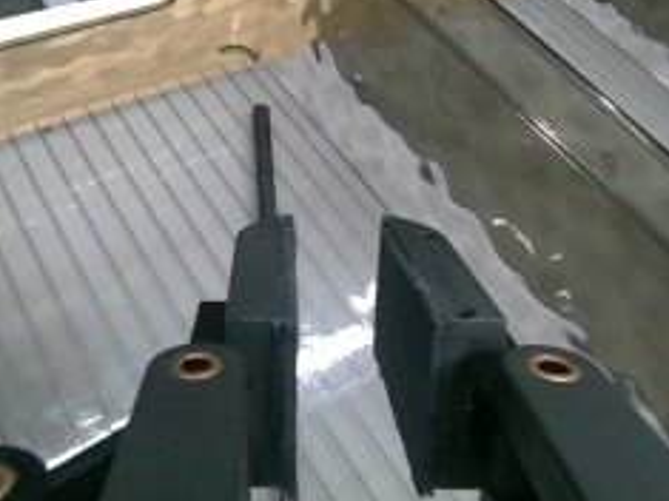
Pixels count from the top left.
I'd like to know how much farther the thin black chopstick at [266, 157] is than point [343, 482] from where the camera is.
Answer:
5.7 centimetres more distance.
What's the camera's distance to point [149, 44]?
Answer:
23.6 centimetres from the camera.
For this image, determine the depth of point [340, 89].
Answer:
Maybe 23.3 centimetres.
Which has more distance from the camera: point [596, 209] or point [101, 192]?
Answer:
Point [101, 192] is further away.
